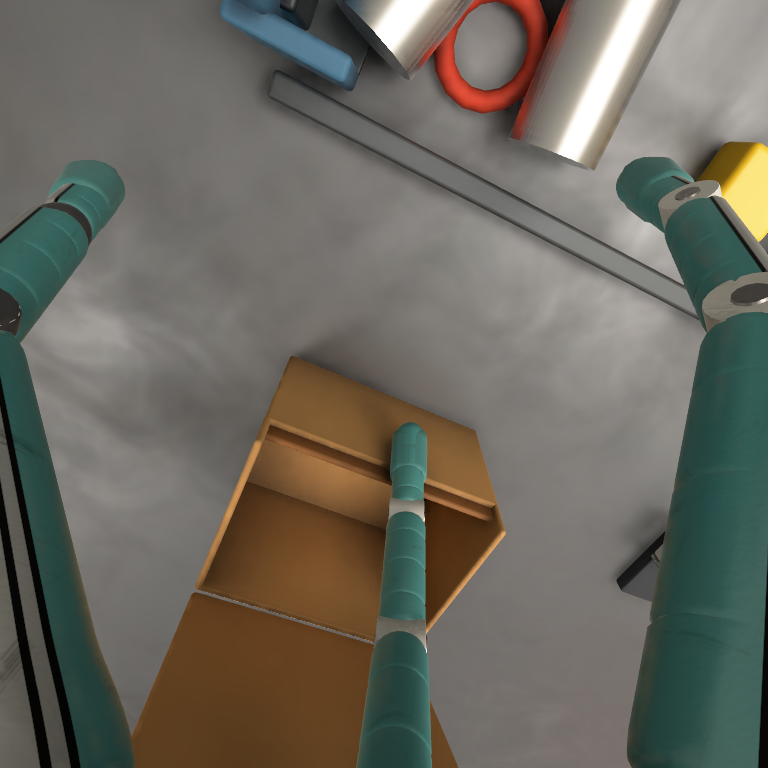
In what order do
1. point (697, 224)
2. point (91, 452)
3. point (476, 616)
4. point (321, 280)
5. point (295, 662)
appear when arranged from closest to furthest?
point (697, 224) < point (295, 662) < point (321, 280) < point (91, 452) < point (476, 616)

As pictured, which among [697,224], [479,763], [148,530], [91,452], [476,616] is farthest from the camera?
[479,763]

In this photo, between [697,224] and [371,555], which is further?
[371,555]

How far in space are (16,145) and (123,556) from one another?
24.3 cm

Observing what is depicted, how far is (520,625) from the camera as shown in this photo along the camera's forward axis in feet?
1.14

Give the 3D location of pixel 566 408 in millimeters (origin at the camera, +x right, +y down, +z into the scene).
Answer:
(100, 13, 262)

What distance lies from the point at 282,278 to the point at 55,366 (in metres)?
0.13

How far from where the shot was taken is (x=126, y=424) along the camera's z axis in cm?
26.8

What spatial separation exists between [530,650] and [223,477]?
10.34 inches

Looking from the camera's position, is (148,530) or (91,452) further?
(148,530)

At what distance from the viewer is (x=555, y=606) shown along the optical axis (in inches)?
13.31

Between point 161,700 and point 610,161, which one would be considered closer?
point 161,700

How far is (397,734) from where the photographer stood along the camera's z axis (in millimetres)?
99

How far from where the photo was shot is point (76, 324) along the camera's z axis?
9.47 inches

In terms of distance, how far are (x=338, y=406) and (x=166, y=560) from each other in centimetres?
18.7

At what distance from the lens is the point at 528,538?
0.31 metres

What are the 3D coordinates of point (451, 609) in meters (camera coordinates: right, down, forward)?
(0.048, 0.160, 0.340)

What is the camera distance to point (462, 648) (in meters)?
0.36

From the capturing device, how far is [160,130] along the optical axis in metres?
0.20

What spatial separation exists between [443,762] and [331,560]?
0.11 meters

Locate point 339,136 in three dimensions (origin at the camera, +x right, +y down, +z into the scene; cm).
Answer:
(-1.9, -10.4, 20.1)

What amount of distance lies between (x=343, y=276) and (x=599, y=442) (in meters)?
0.17

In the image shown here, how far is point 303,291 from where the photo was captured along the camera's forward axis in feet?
0.76
